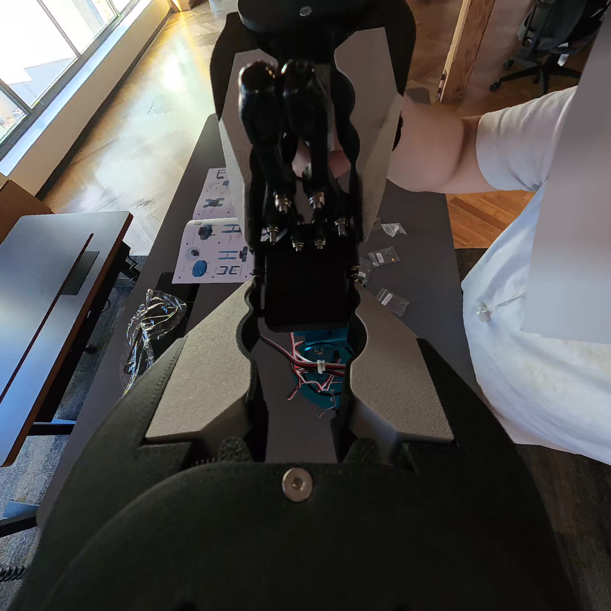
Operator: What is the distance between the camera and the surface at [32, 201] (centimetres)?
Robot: 234 cm
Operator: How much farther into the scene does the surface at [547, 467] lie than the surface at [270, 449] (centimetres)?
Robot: 73 cm
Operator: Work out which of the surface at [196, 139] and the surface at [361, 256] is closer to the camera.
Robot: the surface at [361, 256]
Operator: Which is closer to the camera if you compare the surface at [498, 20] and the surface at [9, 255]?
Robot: the surface at [9, 255]
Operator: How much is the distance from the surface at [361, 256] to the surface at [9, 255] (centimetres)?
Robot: 193 cm
